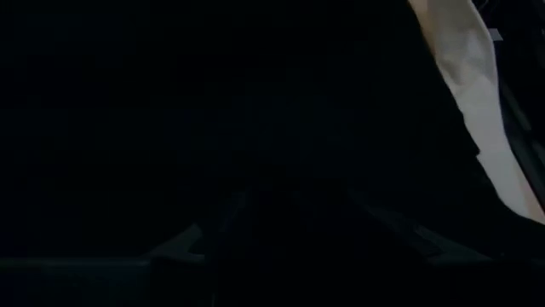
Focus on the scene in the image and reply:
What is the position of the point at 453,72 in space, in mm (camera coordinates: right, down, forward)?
(122, -57, 186)

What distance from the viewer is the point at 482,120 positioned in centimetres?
17.2

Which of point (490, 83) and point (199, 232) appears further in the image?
point (490, 83)

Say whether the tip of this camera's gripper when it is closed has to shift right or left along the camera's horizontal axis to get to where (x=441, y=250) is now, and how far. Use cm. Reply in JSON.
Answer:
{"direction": "right", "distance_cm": 2.8}

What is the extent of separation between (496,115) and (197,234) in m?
0.197

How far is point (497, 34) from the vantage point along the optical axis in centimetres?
17.6

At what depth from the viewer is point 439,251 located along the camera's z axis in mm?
61

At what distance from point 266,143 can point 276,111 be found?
0.021m

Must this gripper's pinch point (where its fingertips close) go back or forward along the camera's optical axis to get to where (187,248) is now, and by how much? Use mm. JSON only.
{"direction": "back", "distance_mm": 48}

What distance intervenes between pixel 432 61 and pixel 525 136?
0.239 ft

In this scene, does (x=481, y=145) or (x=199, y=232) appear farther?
(x=481, y=145)

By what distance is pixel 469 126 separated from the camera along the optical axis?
170mm

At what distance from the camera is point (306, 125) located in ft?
0.516

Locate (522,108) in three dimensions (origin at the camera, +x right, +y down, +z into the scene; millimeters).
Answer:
(159, -30, 175)

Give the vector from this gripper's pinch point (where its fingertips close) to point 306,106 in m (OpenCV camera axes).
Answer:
(0.008, -0.048, 0.052)

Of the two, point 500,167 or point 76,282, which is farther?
point 500,167

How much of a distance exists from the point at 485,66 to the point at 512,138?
0.052 meters

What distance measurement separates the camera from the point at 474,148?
164 mm

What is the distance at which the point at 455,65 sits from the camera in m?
0.189

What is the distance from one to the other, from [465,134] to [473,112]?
0.062 feet

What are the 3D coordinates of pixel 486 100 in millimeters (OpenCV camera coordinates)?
(138, -37, 178)

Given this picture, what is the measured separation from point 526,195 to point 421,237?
5.54 inches

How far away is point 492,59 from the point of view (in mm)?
182

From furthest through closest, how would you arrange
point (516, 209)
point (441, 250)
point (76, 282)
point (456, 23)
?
point (456, 23)
point (516, 209)
point (441, 250)
point (76, 282)

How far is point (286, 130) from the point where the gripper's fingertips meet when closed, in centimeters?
5.7

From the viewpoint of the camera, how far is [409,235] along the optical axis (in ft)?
0.226

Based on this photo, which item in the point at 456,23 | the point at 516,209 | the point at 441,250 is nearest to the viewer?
the point at 441,250
